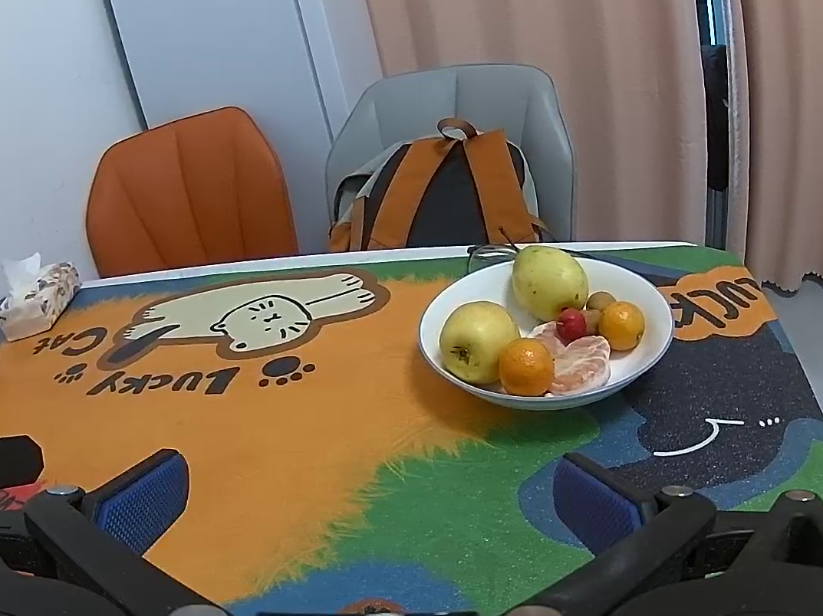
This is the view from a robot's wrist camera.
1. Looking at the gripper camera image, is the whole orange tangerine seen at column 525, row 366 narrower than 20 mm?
No
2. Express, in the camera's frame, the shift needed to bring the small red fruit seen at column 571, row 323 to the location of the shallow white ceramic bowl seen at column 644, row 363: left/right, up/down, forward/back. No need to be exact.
40 mm right, 28 mm down and 53 mm back
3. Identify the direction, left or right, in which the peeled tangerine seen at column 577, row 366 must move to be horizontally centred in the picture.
Left
